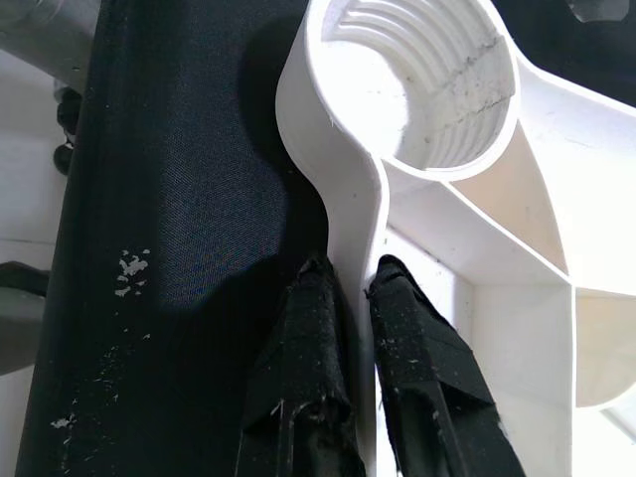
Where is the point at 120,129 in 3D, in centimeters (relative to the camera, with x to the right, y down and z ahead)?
(-5.3, -2.9, 11.1)

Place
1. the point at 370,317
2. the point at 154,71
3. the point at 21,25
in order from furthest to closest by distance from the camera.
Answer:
1. the point at 21,25
2. the point at 154,71
3. the point at 370,317

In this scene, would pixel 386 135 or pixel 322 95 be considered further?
pixel 386 135

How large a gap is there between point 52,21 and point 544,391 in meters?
0.359

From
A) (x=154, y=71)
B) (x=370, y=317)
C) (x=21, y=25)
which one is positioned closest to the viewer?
(x=370, y=317)

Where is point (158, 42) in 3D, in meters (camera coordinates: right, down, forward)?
(-0.047, -0.057, 0.120)

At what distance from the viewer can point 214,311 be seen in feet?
0.361

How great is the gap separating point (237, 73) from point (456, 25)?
0.073m

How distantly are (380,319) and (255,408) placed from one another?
0.025 meters

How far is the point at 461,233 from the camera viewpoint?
0.427 feet

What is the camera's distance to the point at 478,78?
134 millimetres

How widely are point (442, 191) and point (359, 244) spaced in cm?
3.5

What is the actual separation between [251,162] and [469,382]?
0.086 m

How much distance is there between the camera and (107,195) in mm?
106

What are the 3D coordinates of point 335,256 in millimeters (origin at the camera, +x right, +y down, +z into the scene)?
(5, 5, 98)

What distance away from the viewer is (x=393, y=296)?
0.075m

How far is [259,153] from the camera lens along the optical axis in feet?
0.409

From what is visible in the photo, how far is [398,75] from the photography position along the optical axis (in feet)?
0.488

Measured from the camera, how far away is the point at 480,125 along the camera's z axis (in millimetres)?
128

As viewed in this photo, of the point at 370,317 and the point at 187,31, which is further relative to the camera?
the point at 187,31

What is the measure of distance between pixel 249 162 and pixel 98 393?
0.072m

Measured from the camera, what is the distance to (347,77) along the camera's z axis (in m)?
0.140

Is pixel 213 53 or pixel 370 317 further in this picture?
pixel 213 53
